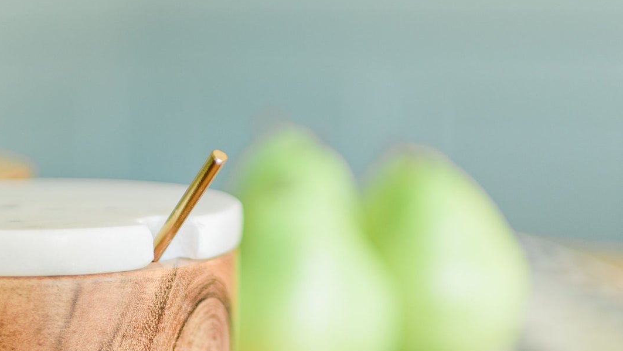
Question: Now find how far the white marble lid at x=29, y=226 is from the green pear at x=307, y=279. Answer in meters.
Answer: 0.271

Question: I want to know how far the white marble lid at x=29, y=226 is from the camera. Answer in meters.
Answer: 0.290

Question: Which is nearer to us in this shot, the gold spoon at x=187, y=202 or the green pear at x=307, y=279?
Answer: gold spoon

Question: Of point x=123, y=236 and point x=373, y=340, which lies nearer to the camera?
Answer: point x=123, y=236

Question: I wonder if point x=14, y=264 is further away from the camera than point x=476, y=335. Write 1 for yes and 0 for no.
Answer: 0

